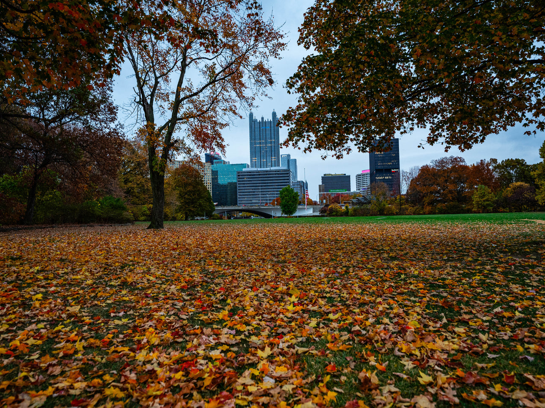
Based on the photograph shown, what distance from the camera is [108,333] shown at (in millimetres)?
3442

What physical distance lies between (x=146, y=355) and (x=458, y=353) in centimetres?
334

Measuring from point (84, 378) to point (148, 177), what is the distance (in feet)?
140

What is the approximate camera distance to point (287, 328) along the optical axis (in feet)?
11.6

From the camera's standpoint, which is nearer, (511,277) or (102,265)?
(511,277)

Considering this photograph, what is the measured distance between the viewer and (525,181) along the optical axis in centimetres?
5366

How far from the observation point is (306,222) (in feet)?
97.7

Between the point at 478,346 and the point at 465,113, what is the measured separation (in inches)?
288

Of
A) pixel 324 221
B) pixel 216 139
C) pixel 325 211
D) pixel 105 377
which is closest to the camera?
pixel 105 377

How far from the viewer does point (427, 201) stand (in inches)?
2032

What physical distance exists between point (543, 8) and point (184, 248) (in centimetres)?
1195

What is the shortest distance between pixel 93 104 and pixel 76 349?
59.1 feet

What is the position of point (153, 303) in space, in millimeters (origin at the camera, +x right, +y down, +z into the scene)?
(-1995, 1681, 4451)

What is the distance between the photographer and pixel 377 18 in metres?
7.68

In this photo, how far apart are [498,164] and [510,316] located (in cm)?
7222

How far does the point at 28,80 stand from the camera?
5.56 m

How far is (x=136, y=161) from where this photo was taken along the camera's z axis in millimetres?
39157

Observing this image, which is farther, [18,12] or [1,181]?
[1,181]

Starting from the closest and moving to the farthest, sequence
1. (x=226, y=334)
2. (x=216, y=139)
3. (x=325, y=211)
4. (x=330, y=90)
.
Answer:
(x=226, y=334)
(x=330, y=90)
(x=216, y=139)
(x=325, y=211)

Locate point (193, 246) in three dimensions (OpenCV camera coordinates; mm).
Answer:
(-3122, 1691, 10481)

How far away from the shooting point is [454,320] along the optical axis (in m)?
3.59

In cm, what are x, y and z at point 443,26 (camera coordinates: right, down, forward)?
(426, -441, 652)

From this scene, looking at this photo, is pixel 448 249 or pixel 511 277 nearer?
pixel 511 277
